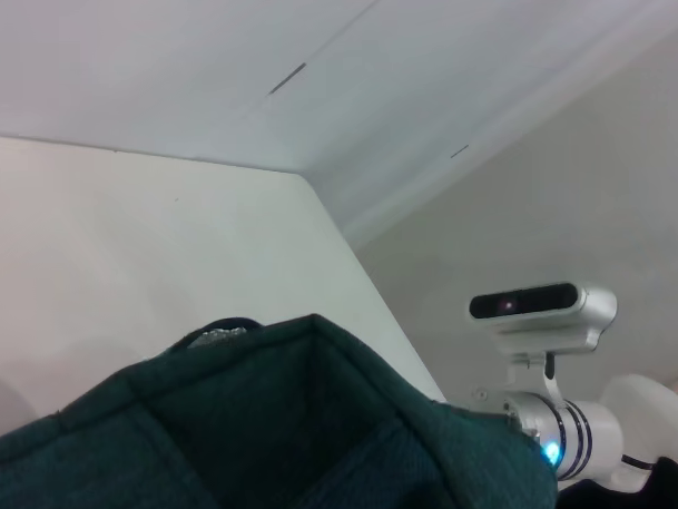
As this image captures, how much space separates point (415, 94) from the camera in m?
0.829

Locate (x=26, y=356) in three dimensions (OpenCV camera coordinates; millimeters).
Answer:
(-168, 55, 367)

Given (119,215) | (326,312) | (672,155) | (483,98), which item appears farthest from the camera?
(672,155)

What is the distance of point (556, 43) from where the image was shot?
3.120 feet

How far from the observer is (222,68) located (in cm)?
52.7

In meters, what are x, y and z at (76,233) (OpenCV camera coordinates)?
(-0.177, -0.014, 0.459)

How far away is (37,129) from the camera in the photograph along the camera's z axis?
470 mm

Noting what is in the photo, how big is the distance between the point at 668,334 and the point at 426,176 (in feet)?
2.036

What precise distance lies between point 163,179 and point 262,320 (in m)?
0.150

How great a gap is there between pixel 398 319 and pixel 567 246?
396mm

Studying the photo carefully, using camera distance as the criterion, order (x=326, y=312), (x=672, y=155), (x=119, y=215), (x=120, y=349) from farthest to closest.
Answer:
1. (x=672, y=155)
2. (x=326, y=312)
3. (x=119, y=215)
4. (x=120, y=349)

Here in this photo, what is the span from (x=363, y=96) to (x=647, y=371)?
3.352ft

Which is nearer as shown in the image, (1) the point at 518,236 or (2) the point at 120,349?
(2) the point at 120,349

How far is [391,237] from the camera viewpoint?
4.928 ft

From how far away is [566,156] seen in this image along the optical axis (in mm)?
1383

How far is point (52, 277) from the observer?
417 millimetres

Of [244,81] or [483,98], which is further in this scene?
[483,98]

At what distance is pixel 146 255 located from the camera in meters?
0.509

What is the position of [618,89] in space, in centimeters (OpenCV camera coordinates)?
(54.2, -32.0, 133.4)

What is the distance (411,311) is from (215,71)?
3.504 feet

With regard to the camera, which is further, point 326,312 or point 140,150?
point 326,312

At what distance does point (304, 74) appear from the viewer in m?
0.615

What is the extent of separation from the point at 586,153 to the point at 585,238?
17.5 centimetres
